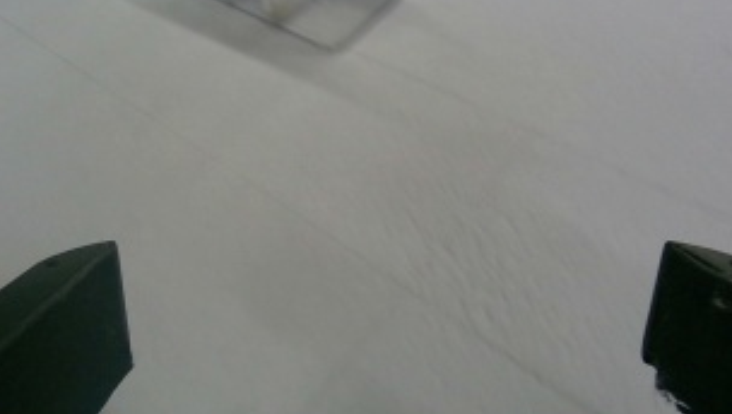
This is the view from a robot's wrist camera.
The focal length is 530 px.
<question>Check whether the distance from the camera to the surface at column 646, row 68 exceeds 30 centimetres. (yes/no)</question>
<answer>No</answer>
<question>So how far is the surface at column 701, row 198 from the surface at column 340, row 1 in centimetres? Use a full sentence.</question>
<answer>Taking depth into account, the surface at column 701, row 198 and the surface at column 340, row 1 are 20.6 centimetres apart.</answer>
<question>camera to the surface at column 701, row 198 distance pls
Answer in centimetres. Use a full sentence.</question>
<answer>The image puts the surface at column 701, row 198 at a depth of 20.7 centimetres.</answer>
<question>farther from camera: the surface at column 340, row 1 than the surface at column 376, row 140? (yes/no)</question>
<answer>Yes</answer>
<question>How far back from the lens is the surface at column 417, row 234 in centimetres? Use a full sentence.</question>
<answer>The image puts the surface at column 417, row 234 at a depth of 21.2 centimetres.</answer>
